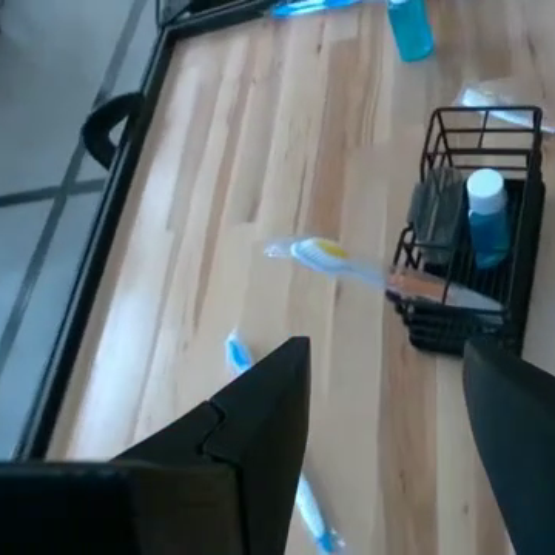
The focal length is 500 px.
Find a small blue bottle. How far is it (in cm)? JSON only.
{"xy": [484, 216], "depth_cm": 33.1}
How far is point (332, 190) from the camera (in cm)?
48.9
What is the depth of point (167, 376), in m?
0.452
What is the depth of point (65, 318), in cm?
50.0
